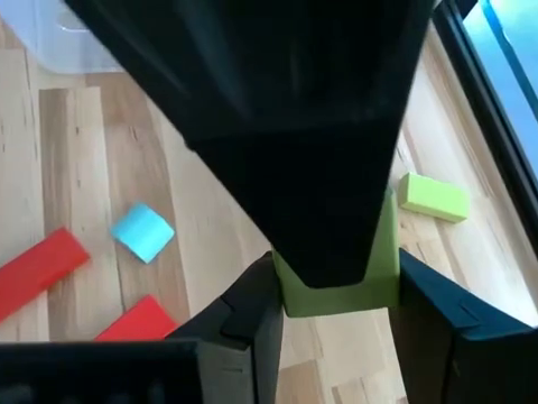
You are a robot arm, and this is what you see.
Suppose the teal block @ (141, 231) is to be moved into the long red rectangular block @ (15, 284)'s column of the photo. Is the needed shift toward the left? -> yes
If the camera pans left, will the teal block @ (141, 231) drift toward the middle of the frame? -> yes
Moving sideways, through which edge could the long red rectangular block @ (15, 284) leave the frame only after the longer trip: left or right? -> right
